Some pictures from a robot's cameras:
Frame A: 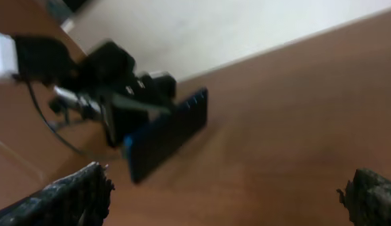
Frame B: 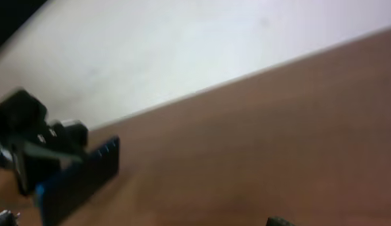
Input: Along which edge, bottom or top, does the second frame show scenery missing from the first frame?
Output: top
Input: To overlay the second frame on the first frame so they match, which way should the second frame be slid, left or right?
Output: right
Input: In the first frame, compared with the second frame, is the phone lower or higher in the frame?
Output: higher
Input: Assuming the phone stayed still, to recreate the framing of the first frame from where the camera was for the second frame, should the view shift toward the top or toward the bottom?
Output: toward the bottom
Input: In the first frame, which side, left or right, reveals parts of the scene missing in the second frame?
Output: left
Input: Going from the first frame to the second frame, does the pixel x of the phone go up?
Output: no
